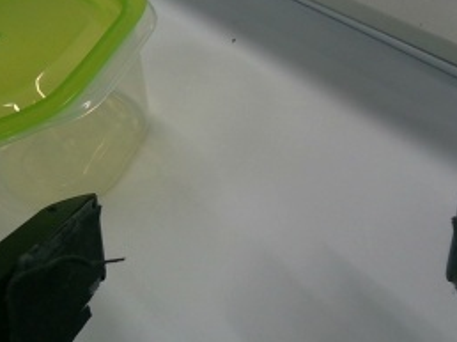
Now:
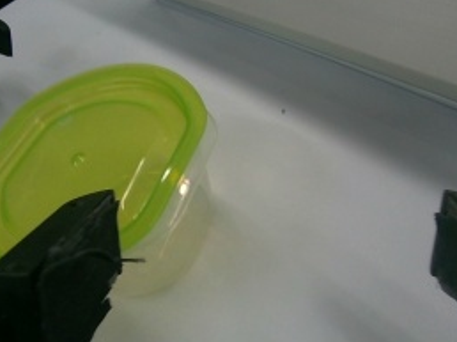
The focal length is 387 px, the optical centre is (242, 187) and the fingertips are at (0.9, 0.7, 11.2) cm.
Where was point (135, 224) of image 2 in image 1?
[46, 102]
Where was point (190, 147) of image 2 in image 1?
[123, 32]
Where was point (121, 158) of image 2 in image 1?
[44, 42]
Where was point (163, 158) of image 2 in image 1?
[92, 45]
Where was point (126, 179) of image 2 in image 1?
[46, 62]
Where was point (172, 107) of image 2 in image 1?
out of view
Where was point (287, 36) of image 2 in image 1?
out of view
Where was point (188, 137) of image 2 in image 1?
[122, 22]
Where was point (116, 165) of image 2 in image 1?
[37, 48]
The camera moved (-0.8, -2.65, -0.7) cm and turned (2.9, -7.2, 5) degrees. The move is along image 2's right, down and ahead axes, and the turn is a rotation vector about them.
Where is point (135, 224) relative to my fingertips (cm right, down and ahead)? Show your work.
Same point in image 1: (46, 102)
Lens distortion: small
With the camera's turn undone = (46, 102) rotated by (-2.9, 7.2, -5) degrees = (100, 141)
Parallax in y = 141 - 224 = -83 px
Pixels from centre = 141 - 187 = -46 px
Depth = (focal length * move down - pixels from centre * move ahead) / parallax = (387 * (-2.65) - (-46) * (-0.7)) / (-83) = (-1025.55 - 32.2) / (-83) = -1057.75 / (-83) = 12.7 cm
Right of the camera = (x - centre x) * depth / focal length = (135 - 242) * 12.7 / 387 = -3.5 cm
Down from the camera = (y - centre y) * depth / focal length = (224 - 187) * 12.7 / 387 = 1.2 cm
Offset = (right, down, depth) - fingertips = (-3.5, 1.2, 12.7) - (0.9, 0.7, 11.2) = (-4.4, 0.5, 1.5) cm
Between the fingers? maybe
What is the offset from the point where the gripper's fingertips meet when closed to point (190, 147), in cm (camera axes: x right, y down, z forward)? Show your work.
Same point in image 1: (123, 32)
Lens distortion: small
With the camera's turn undone = (123, 32) rotated by (-2.9, 7.2, -5) degrees = (165, 67)
Parallax in y = 67 - 147 = -80 px
Pixels from centre = 67 - 187 = -120 px
Depth = (focal length * move down - pixels from centre * move ahead) / parallax = (387 * (-2.65) - (-120) * (-0.7)) / (-80) = (-1025.55 - 84) / (-80) = -1109.55 / (-80) = 13.9 cm
Right of the camera = (x - centre x) * depth / focal length = (190 - 242) * 13.9 / 387 = -1.9 cm
Down from the camera = (y - centre y) * depth / focal length = (147 - 187) * 13.9 / 387 = -1.4 cm
Offset = (right, down, depth) - fingertips = (-1.9, -1.4, 13.9) - (0.9, 0.7, 11.2) = (-2.8, -2.1, 2.7) cm
Between the fingers? no
